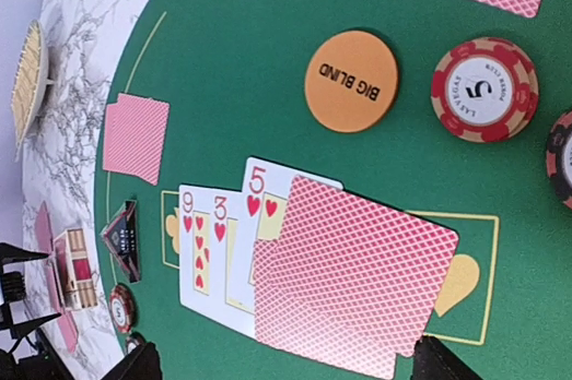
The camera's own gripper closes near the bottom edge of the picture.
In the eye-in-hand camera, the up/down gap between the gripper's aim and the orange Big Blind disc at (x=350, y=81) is 5.2 cm up.
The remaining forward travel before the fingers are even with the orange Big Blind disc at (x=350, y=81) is 11.0 cm.
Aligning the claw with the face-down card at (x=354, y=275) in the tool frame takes 3.3 cm to the right and 3.1 cm down.
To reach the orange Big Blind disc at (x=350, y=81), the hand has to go right.
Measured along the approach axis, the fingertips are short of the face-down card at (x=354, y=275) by 7.3 cm.
